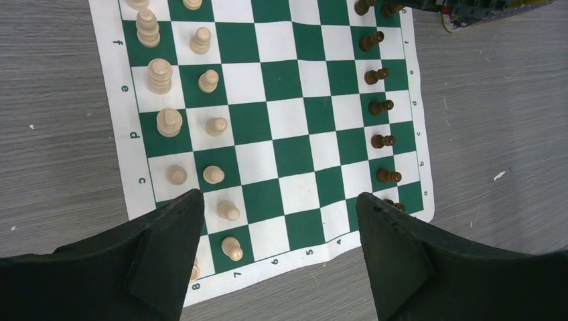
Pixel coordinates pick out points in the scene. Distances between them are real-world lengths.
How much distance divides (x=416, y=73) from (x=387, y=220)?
0.307 m

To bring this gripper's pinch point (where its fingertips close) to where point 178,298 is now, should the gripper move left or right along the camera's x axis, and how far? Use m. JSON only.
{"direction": "left", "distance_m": 0.039}

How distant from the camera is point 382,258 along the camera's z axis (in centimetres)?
10.9

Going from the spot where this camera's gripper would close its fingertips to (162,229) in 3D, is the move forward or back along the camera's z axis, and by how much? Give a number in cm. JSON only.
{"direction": "back", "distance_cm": 5.0}

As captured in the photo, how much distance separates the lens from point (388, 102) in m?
0.302

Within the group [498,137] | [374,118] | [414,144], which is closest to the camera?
[374,118]

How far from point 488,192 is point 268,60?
36.3cm

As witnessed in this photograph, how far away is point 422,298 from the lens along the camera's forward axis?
0.078 m

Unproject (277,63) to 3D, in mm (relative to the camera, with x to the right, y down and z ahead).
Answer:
(-6, -95, 279)

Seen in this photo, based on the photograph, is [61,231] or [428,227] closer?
[428,227]

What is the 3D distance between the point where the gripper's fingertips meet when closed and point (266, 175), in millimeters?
127

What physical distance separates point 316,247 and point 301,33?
0.712 feet

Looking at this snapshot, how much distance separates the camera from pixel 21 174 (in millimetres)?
204

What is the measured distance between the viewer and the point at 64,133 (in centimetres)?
21.4

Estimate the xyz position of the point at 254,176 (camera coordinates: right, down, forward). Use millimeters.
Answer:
(-28, 13, 271)

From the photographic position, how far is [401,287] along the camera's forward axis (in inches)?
3.61

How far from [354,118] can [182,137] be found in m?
0.180

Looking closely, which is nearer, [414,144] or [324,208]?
[324,208]

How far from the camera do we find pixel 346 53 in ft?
1.020

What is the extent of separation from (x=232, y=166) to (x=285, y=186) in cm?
5.6

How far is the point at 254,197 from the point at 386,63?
21.6 centimetres

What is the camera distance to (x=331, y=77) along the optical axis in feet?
0.995

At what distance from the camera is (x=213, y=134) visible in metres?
0.252

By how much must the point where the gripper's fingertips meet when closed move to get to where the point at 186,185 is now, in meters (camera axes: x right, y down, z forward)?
(-0.081, 0.002, 0.098)

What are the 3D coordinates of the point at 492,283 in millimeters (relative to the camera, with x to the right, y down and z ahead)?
(38, 22, 52)

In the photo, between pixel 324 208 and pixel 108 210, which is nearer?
pixel 108 210

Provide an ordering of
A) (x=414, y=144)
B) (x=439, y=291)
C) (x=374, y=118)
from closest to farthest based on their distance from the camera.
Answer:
(x=439, y=291)
(x=374, y=118)
(x=414, y=144)
